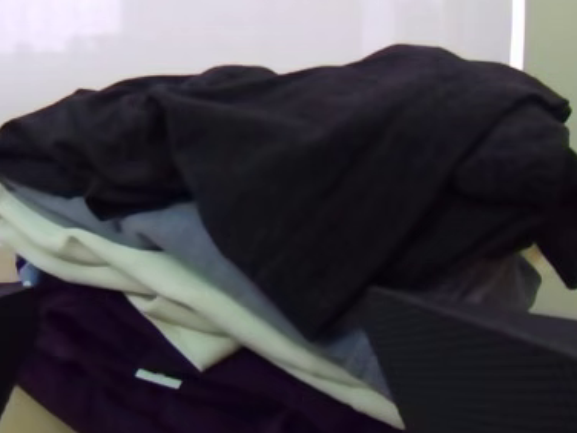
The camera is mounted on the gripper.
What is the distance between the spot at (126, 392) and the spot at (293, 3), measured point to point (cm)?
52.8 centimeters
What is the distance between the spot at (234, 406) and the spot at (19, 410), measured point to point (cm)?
15.1 centimeters
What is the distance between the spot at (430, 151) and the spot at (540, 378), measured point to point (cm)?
11.5 centimeters
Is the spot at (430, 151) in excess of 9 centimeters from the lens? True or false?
True
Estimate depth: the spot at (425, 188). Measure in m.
0.161 meters
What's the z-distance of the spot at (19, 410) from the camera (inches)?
10.7 inches
